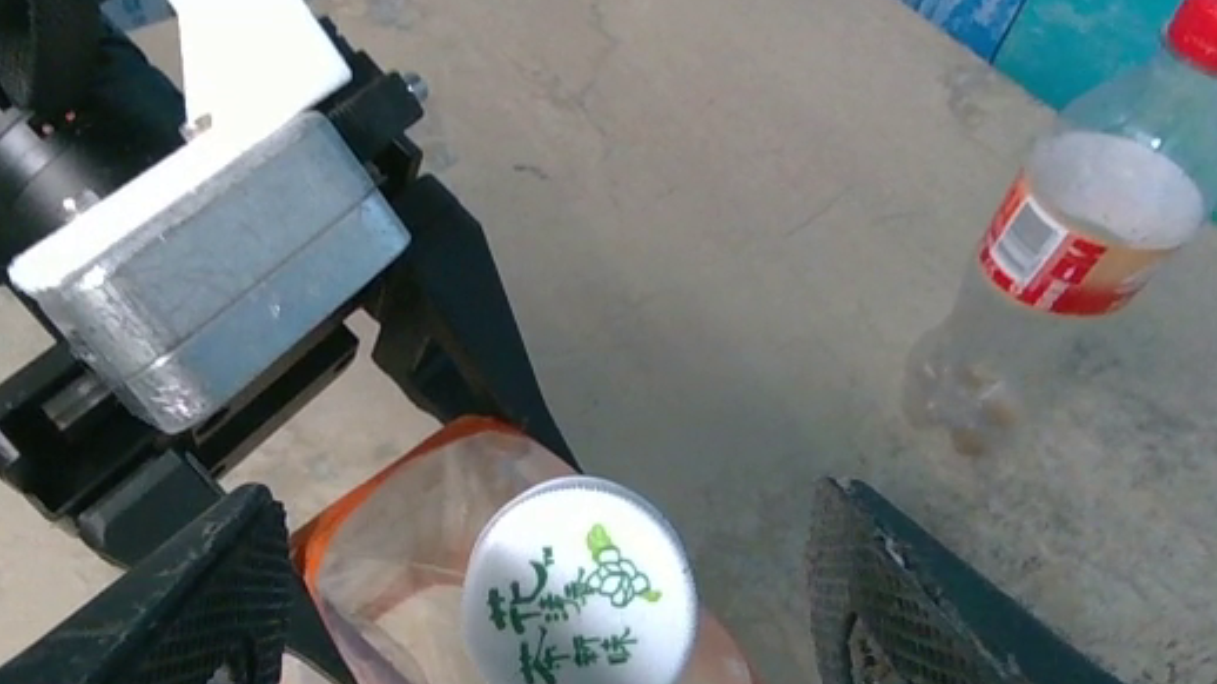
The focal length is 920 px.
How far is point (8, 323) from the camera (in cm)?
47.6
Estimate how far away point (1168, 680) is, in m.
0.38
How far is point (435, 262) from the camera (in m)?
0.19
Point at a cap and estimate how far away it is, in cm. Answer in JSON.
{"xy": [579, 595], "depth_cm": 11.0}
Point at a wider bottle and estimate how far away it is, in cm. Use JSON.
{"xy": [1112, 191], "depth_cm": 31.7}
